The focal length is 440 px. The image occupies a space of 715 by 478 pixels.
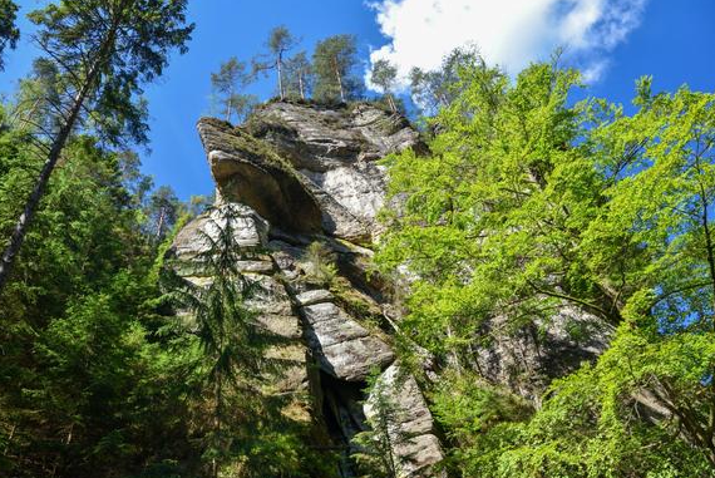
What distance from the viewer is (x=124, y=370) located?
342 inches

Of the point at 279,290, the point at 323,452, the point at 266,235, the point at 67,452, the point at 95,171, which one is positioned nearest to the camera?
the point at 67,452

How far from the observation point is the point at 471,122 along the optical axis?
11144mm

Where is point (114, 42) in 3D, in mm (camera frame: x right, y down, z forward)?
(-6039, -4900, 10534)

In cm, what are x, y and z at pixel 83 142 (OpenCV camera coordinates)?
(-678, -239, 1049)

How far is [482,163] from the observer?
1040cm

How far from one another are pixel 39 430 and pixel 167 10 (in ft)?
33.4

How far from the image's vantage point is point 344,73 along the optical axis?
44536 mm

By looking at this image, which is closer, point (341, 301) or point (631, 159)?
point (631, 159)

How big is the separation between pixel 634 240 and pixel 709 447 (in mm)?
3234

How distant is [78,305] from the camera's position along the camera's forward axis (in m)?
9.01

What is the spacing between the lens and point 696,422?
22.8 ft

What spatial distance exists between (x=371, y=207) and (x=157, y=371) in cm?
1940

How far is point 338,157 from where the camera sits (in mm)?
30124

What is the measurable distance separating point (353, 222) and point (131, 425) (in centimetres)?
1825

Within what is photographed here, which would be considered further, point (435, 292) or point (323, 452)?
point (323, 452)

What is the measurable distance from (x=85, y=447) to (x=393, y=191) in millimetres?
8581

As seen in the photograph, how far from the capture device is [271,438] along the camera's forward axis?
27.3 ft

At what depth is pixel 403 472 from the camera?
37.8ft

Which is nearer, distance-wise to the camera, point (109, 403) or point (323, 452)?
point (109, 403)

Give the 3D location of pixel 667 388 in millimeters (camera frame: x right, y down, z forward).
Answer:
(4615, 2219, 6817)

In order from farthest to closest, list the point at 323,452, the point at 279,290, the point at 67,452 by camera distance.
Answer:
the point at 279,290
the point at 323,452
the point at 67,452

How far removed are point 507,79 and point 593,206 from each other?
184 inches
